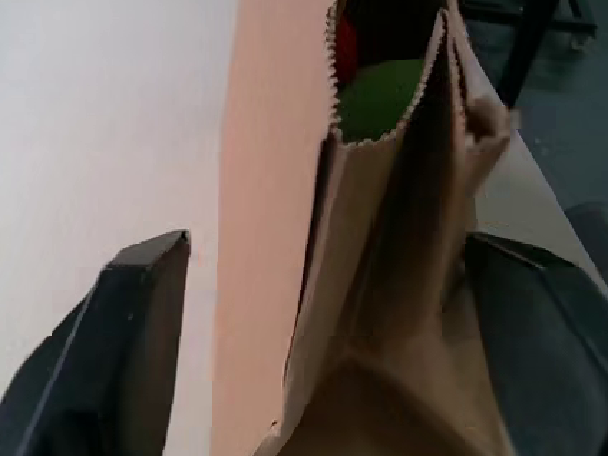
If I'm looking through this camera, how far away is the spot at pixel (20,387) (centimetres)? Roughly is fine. The spot at pixel (20,387) sits about 6 cm away.
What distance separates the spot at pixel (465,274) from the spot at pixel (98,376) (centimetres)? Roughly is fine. Estimated: 6 cm.
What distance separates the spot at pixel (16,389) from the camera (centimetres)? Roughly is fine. 6 cm, roughly.
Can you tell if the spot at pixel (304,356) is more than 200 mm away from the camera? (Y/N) N
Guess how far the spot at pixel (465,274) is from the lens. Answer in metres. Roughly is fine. Around 0.10 m.
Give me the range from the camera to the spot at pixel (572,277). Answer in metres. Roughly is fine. About 0.08 m.
